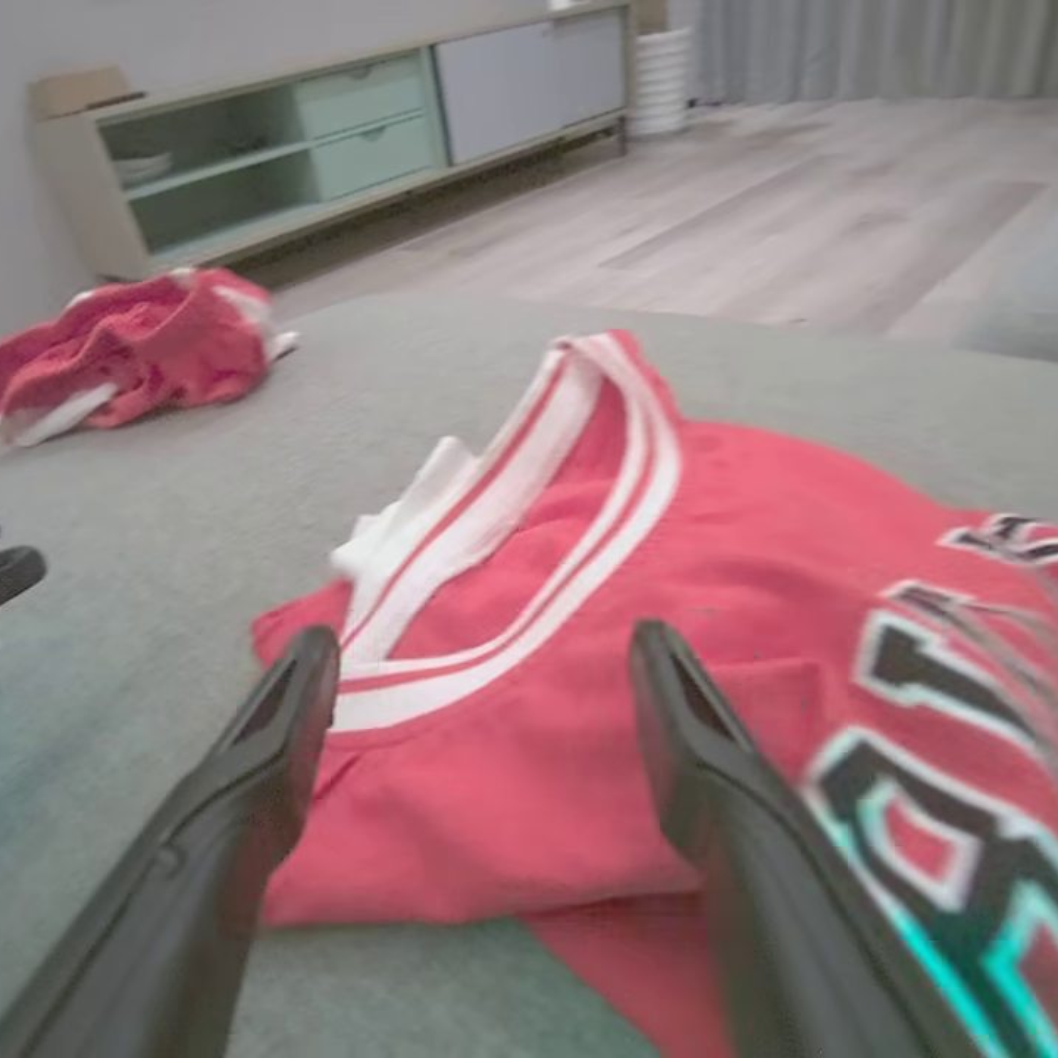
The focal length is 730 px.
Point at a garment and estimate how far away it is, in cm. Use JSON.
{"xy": [160, 343], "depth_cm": 38.0}
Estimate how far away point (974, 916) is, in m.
0.100
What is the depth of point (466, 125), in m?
2.185
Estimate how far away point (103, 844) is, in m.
0.198
